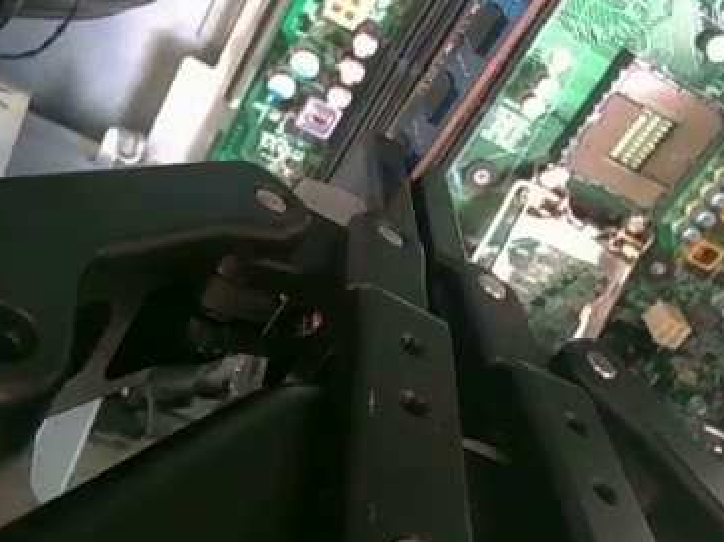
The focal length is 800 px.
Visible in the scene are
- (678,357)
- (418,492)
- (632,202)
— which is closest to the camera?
(418,492)

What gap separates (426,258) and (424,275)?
1.2 cm

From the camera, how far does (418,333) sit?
0.10 m

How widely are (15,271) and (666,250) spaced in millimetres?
245

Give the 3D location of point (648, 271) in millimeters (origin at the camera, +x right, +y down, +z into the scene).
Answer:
(101, 0, 282)

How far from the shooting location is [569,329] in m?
0.29

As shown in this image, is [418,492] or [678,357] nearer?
[418,492]

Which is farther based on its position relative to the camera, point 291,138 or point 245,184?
point 291,138

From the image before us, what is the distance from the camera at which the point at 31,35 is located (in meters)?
0.25

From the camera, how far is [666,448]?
4.09 inches

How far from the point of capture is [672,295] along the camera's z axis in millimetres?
288

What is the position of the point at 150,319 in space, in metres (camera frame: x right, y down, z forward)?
(-0.026, 0.006, 0.100)

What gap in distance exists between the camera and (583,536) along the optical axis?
0.07 meters

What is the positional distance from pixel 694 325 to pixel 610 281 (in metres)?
0.04

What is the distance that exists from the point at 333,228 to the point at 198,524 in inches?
2.38

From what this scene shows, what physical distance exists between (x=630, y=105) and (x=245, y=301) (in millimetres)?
178

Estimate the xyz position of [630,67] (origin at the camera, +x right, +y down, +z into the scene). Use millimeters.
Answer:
(82, -62, 237)

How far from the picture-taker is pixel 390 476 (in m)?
0.07

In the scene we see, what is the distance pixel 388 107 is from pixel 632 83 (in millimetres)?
76

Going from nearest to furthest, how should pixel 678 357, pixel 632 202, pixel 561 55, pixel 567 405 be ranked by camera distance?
pixel 567 405 → pixel 561 55 → pixel 632 202 → pixel 678 357

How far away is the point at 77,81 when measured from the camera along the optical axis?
0.841ft

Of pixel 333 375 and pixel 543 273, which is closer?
pixel 333 375

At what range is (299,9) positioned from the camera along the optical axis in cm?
23.0
